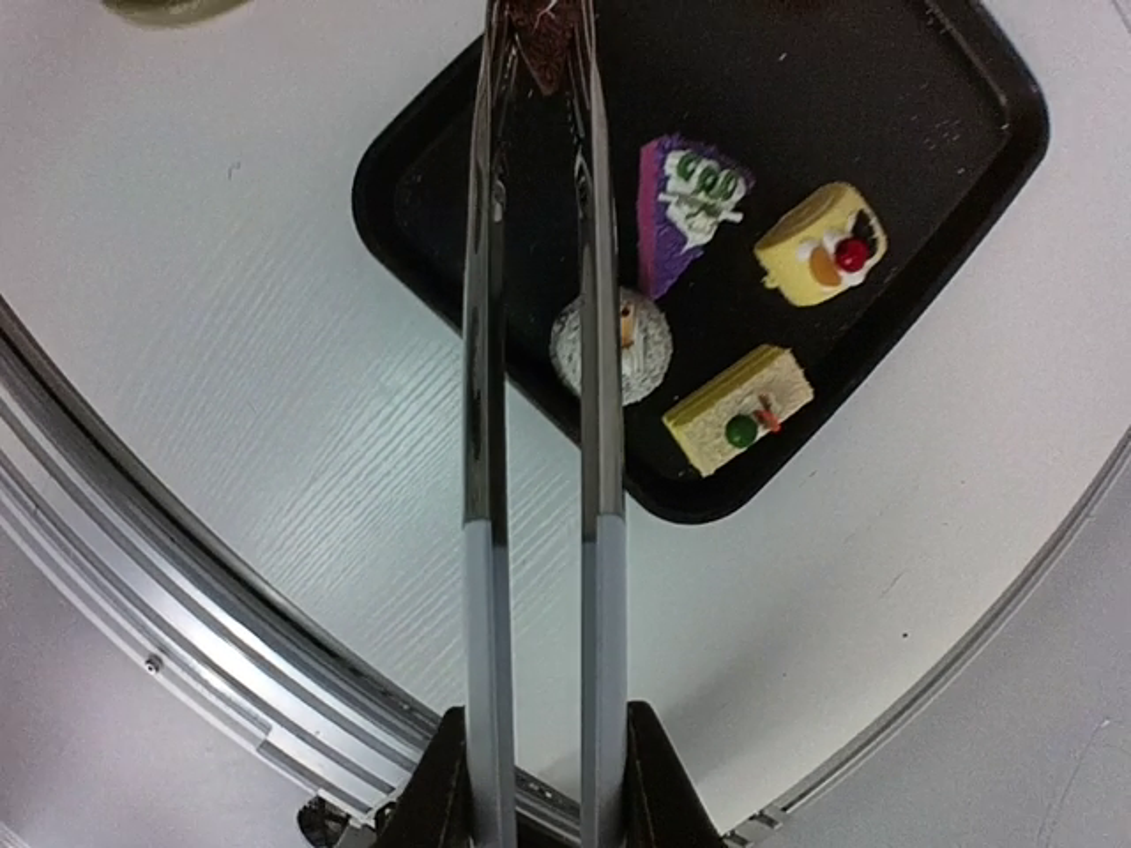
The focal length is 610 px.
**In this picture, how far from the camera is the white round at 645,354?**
25.7 cm.

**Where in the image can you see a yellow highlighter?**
No yellow highlighter visible.

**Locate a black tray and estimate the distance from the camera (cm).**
866,98, 26.2 cm

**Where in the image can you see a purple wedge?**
681,204

